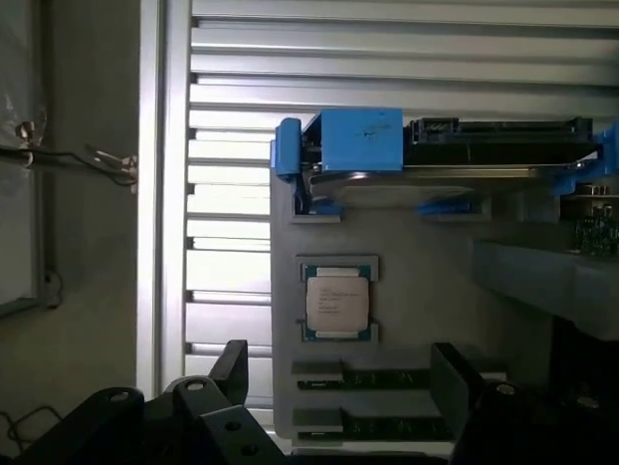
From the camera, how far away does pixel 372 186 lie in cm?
15.6

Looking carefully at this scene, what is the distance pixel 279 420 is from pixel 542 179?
0.776 feet

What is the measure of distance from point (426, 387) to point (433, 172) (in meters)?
0.188

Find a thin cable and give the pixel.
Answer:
[91,161]

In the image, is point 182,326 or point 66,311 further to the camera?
point 66,311

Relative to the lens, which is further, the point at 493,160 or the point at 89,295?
the point at 89,295

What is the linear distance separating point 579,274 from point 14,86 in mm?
1216

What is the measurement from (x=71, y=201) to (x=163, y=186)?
0.992 metres

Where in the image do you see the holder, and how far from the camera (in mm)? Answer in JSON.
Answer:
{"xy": [374, 265], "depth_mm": 271}

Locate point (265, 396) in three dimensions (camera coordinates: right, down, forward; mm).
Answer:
(-33, 124, 293)

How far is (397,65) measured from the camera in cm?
28.4

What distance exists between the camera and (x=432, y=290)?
28.1cm

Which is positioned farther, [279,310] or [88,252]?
[88,252]

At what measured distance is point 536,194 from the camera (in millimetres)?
263

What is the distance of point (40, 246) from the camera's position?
103.5 cm

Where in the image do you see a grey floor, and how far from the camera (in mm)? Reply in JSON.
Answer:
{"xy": [89, 294], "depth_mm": 1112}

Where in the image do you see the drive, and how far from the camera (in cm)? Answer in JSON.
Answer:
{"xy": [466, 158], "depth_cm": 13.0}

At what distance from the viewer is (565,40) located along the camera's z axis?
28.2cm

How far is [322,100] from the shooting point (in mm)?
286

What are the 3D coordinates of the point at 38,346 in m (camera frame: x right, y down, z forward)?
(-0.797, 0.334, 1.126)

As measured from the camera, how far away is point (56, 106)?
1.069 meters

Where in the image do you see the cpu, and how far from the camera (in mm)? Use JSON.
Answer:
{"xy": [336, 302], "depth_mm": 269}
